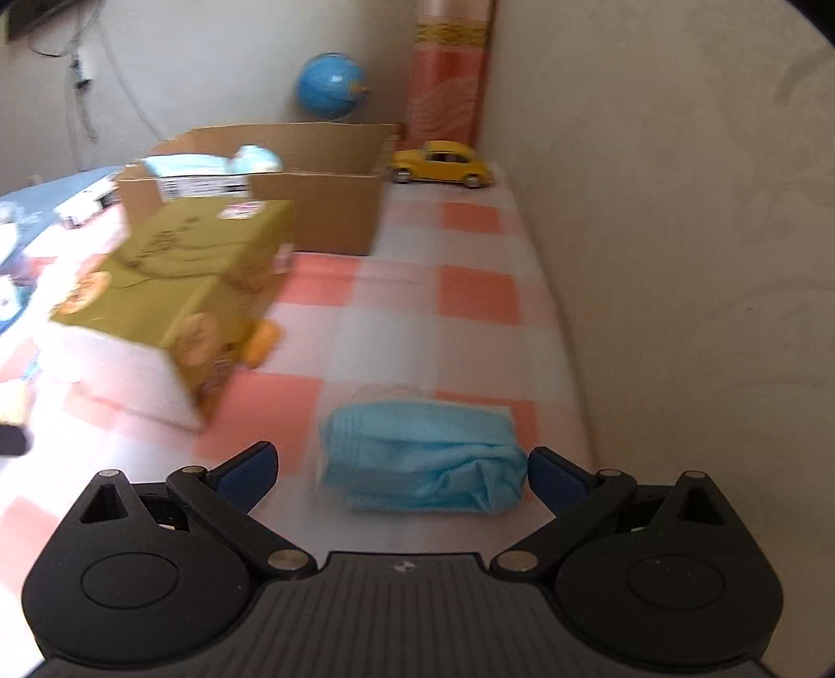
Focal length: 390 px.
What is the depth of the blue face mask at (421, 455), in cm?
12.3
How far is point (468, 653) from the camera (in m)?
0.038
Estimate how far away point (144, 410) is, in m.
0.168
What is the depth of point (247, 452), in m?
0.110
